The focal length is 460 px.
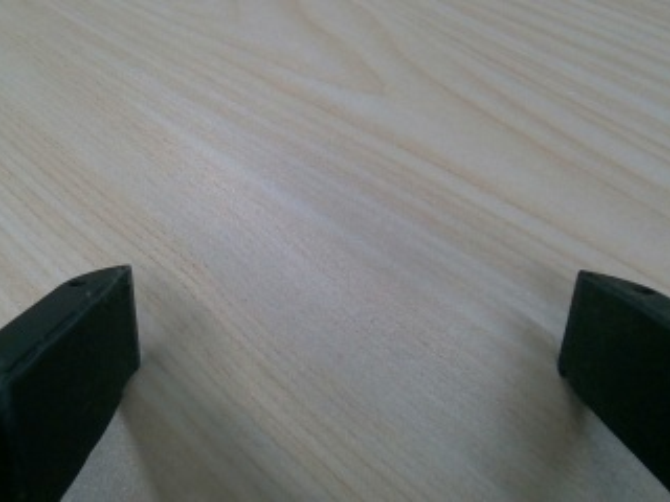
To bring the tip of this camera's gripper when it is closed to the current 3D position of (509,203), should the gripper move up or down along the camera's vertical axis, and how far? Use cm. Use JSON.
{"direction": "up", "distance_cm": 1.9}

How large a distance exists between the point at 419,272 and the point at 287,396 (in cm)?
4.3

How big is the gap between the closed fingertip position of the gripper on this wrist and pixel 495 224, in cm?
4.2

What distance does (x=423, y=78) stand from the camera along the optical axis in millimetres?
142

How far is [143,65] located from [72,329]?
106 millimetres

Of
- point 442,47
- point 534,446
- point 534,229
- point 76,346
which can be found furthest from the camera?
point 442,47

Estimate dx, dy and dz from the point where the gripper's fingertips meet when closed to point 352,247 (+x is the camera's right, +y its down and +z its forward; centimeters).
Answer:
(0.3, -0.7, 0.1)

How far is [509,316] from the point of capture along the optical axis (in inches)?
4.25

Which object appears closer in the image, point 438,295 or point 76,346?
point 76,346

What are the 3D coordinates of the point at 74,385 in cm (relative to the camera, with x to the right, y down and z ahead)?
(-3.8, 2.0, 6.4)

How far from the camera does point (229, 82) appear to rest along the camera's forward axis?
0.137m

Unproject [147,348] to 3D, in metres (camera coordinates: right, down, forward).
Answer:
(-0.042, 0.022, 0.100)

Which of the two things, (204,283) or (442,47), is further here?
(442,47)

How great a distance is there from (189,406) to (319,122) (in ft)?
0.275

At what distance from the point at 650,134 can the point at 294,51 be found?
0.354 feet

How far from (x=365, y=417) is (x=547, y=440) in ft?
0.122

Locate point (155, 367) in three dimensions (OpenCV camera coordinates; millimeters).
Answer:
(-39, 26, 98)

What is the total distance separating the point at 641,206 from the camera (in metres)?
0.124

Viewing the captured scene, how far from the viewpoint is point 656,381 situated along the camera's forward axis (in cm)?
6.8

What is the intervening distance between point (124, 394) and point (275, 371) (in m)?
0.033

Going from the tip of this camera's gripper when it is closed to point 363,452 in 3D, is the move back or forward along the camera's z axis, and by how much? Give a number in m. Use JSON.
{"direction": "back", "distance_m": 0.020}

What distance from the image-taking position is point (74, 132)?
0.413 feet

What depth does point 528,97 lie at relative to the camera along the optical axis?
0.461ft

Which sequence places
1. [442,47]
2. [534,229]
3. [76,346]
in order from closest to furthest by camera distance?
[76,346] → [534,229] → [442,47]

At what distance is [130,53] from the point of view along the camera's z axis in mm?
142

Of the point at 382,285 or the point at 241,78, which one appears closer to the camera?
the point at 382,285

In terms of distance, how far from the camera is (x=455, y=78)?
0.143 m
